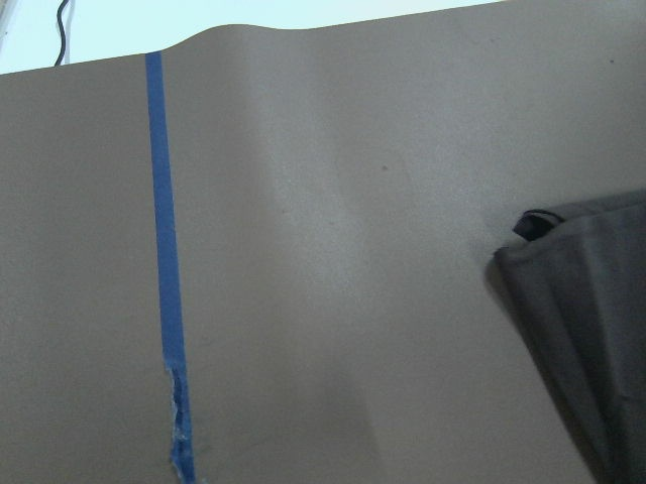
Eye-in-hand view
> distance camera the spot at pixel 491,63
Approx. 29.7 cm
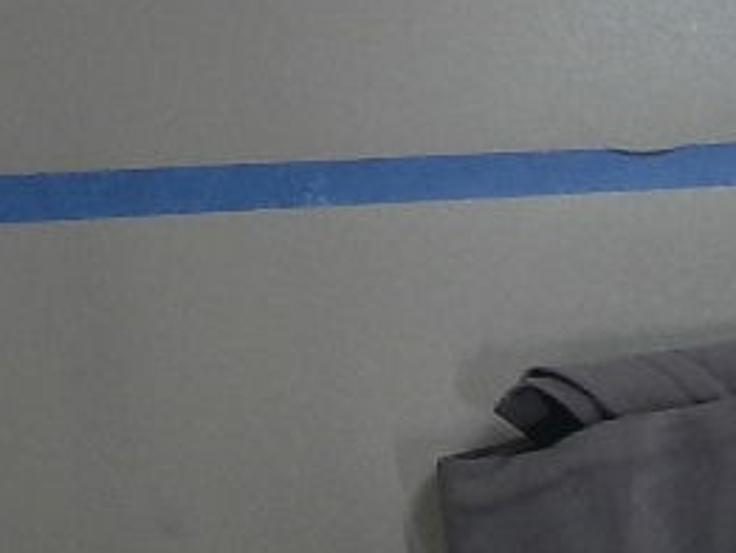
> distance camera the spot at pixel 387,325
Approx. 26.8 cm
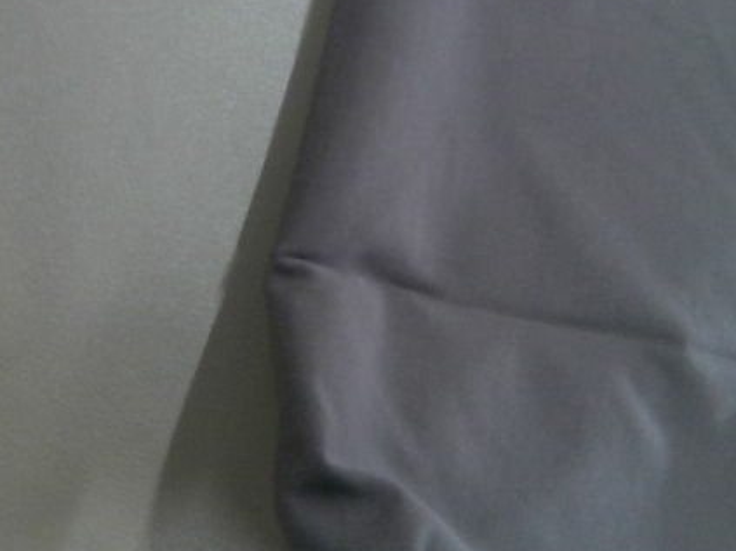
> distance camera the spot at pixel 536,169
Approx. 21.6 cm
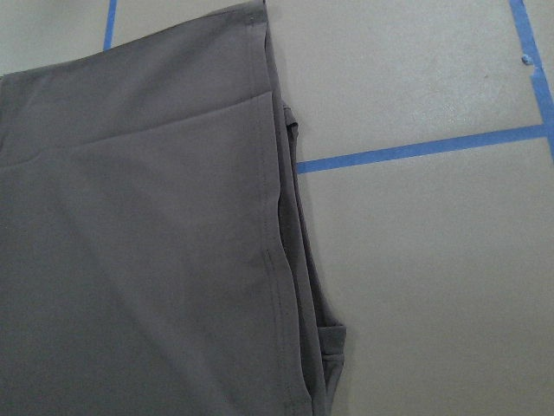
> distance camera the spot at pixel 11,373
Approx. 34.3 cm
